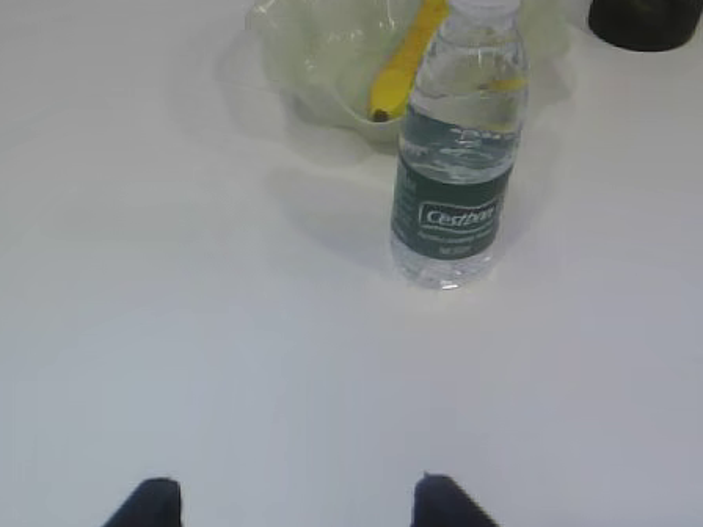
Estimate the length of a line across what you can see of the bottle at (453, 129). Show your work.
True span ≈ 5.7 cm
Edges: (403, 119), (518, 142)
Span in the image = sqrt((518 - 403)^2 + (142 - 119)^2) = 117 px
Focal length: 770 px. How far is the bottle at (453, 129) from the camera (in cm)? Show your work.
Distance = focal length * true span / span in the image = 770 * 5.7 / 117 = 37.5 cm
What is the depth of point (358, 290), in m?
0.446
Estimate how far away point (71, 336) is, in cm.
43.7
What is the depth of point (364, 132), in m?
0.513
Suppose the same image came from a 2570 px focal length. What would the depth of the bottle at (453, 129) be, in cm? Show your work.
Distance = focal length * true span / span in the image = 2570 * 5.7 / 117 = 125.2 cm
